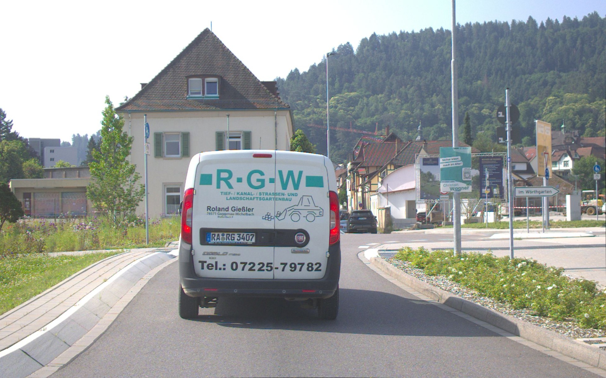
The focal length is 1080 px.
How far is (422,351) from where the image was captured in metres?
9.76

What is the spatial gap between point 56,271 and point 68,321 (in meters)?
6.73

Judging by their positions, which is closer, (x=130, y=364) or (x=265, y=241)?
(x=130, y=364)

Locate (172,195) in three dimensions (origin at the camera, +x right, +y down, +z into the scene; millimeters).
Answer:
(-8804, 705, 73978)

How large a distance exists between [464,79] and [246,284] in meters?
10.5

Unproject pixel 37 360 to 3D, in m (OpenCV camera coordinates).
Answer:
(-2.08, 1.38, 8.55)

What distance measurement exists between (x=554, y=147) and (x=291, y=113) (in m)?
22.3

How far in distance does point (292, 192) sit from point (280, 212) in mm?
238

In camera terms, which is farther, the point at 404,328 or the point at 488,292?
the point at 488,292

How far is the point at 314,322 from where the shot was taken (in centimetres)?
1142

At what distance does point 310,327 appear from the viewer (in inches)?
441

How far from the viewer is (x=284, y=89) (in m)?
74.9

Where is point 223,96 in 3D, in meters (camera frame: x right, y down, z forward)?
(-5.29, -6.04, 74.20)

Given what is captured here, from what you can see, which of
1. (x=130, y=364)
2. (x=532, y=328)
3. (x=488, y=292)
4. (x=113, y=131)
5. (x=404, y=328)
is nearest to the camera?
(x=130, y=364)

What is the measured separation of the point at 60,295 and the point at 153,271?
5150 mm

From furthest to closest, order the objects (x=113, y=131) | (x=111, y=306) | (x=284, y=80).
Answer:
(x=284, y=80)
(x=113, y=131)
(x=111, y=306)

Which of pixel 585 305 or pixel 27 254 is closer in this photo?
pixel 585 305

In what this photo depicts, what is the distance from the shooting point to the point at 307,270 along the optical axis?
1105 centimetres

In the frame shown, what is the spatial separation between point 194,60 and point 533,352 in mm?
68091

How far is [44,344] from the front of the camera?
9.06 meters

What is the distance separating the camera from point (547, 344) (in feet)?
33.2

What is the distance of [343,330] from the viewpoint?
1095 centimetres

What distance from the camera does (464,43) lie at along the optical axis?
20272 mm
